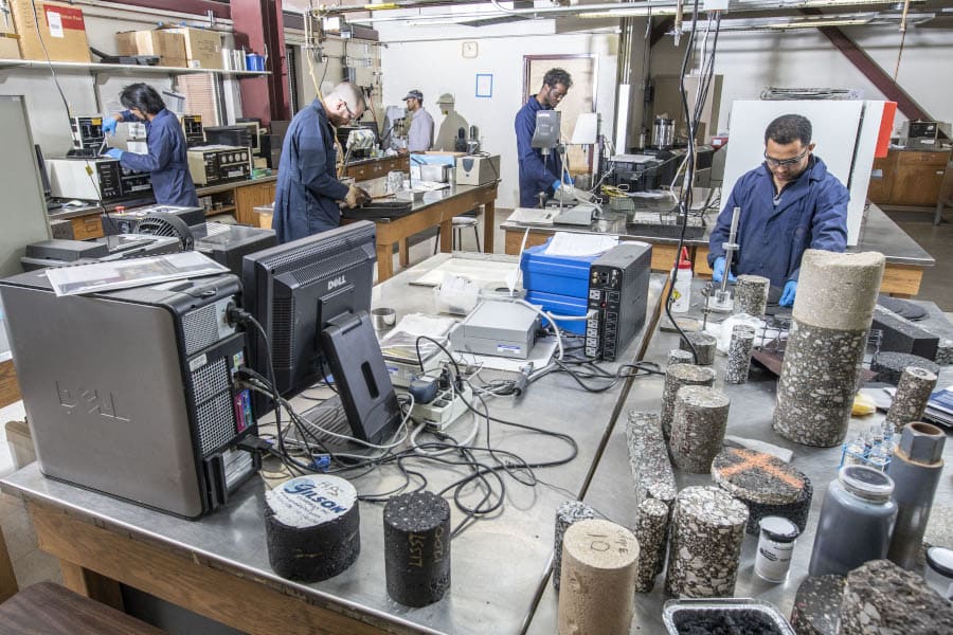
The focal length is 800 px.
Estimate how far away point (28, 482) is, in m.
1.357
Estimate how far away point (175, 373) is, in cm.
117.9
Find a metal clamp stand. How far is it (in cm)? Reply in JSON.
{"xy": [730, 251], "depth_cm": 198.7}
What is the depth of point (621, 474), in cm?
140.0
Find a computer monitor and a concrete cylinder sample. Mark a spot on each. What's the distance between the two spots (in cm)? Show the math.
Computer monitor: at (322, 323), depth ≈ 143.9 cm
Concrete cylinder sample: at (825, 346), depth ≈ 137.1 cm
Offset in the image plane ≈ 87.5 cm
Depth offset = 143.9 - 137.1 = 6.8 cm
Total distance = √(offset in the image plane² + depth offset²) = √(87.5² + 6.8²) = 87.8 cm
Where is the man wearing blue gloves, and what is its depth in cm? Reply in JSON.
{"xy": [783, 210], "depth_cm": 247.0}
